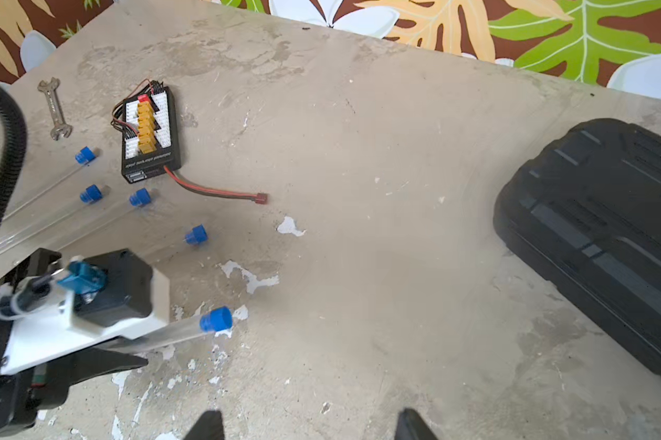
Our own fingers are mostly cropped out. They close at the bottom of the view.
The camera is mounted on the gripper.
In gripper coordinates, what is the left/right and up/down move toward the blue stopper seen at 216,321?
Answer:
Move 6.8 cm to the left and 8.3 cm down.
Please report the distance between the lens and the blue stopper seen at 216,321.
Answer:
Estimated at 25.7 cm.
